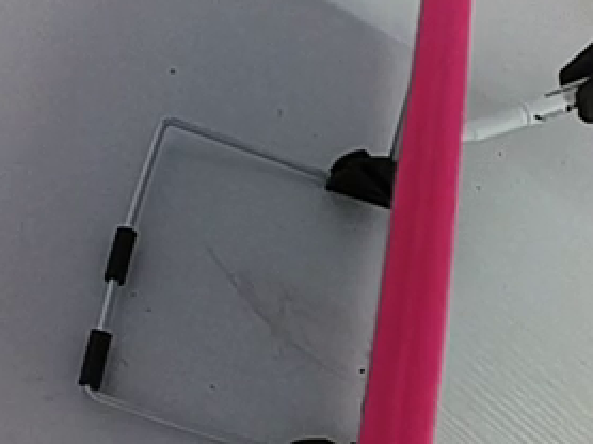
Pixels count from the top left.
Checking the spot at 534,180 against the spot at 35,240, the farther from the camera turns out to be the spot at 534,180.
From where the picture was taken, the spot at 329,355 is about thirty-six centimetres away.
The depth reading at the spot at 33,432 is thirty centimetres.
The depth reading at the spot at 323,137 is forty-two centimetres.
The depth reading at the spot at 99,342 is thirty-two centimetres.
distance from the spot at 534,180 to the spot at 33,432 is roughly thirty-three centimetres
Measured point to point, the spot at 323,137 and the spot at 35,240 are seventeen centimetres apart.
